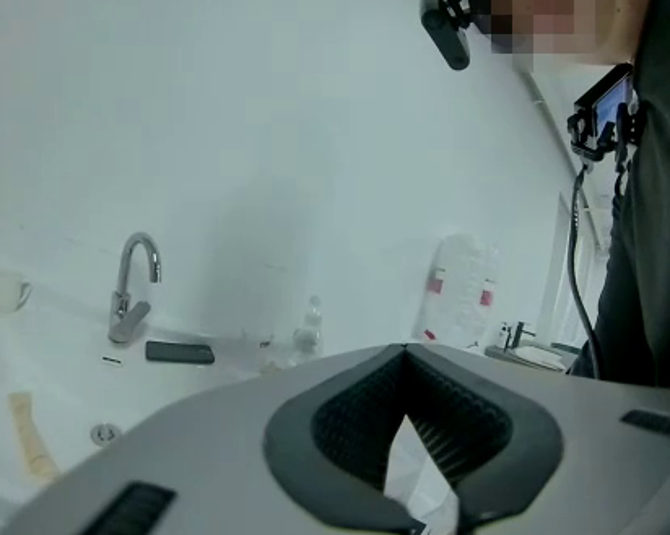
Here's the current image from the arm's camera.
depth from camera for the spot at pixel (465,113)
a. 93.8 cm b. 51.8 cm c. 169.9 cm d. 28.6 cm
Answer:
a
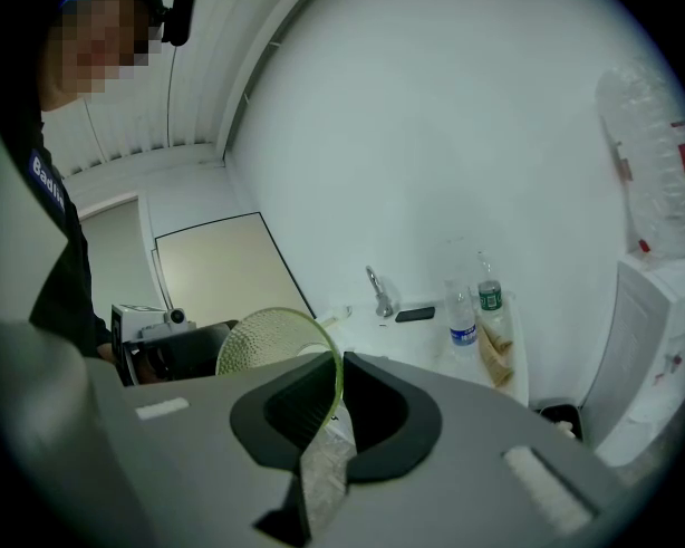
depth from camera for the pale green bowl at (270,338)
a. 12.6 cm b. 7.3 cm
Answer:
a
